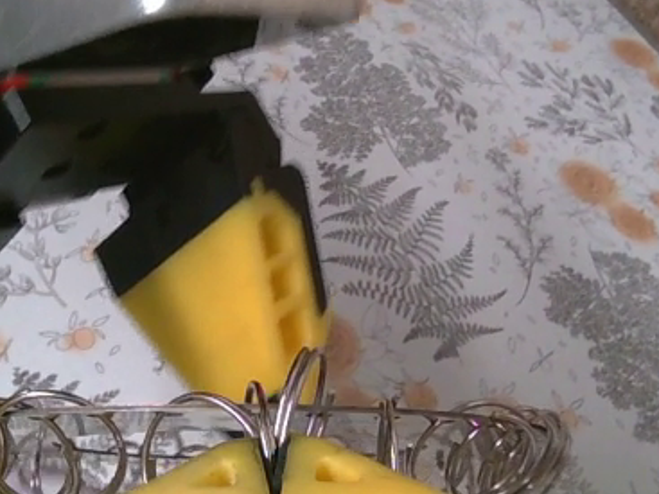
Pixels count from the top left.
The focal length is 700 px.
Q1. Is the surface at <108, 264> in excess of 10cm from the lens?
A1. Yes.

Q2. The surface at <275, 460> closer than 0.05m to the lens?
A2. No.

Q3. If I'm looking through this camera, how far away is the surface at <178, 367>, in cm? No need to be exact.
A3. 18cm.

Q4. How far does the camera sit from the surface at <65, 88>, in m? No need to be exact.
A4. 0.13m.

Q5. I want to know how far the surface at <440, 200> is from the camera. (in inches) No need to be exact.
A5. 19in.

